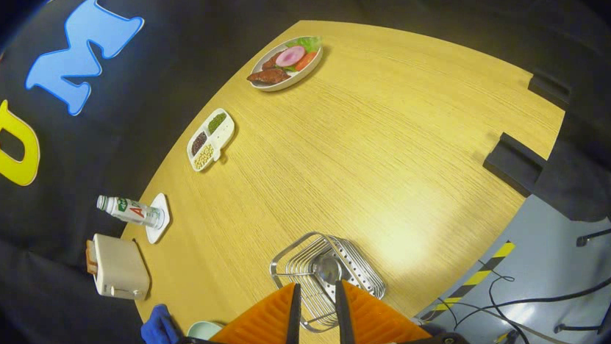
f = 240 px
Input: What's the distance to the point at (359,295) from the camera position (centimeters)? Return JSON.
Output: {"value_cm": 11.4}
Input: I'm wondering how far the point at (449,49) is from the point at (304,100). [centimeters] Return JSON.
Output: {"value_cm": 31.8}
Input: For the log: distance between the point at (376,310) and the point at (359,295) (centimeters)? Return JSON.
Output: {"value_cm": 1.9}
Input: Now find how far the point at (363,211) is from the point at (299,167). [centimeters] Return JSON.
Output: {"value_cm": 13.8}
